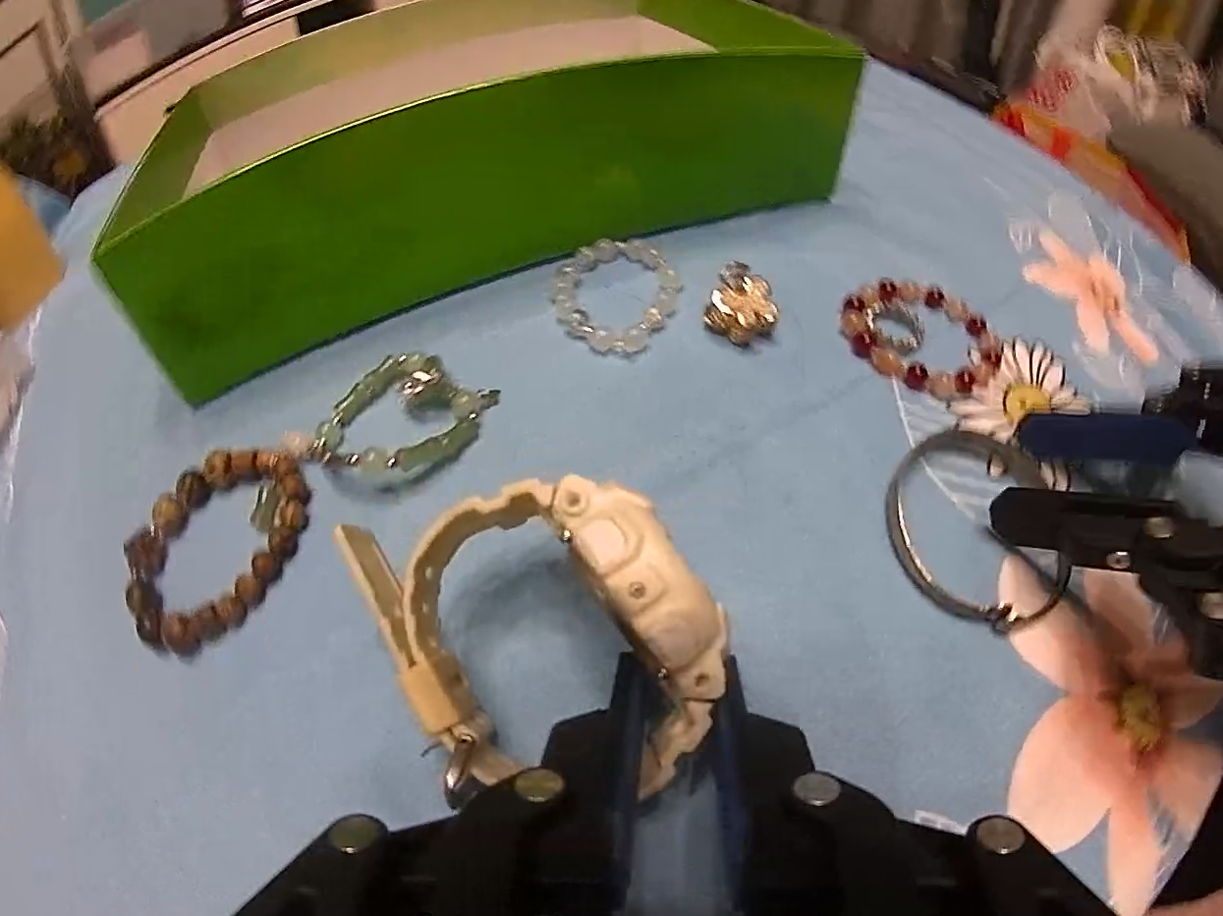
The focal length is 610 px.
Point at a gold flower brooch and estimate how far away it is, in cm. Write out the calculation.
Pixel: (741, 316)
Edge pixels: (711, 289), (777, 324)
Apparent size = √((777 - 711)² + (324 - 289)²) = 75 px
Physical size ≈ 2.3 cm
Depth = focal length · physical size / apparent size = 610 · 2.3 / 75 = 18.7 cm
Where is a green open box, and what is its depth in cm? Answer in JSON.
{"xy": [478, 191], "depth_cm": 16.0}
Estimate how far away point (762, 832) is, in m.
0.071
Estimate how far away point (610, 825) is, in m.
0.071
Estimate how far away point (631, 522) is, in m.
0.101
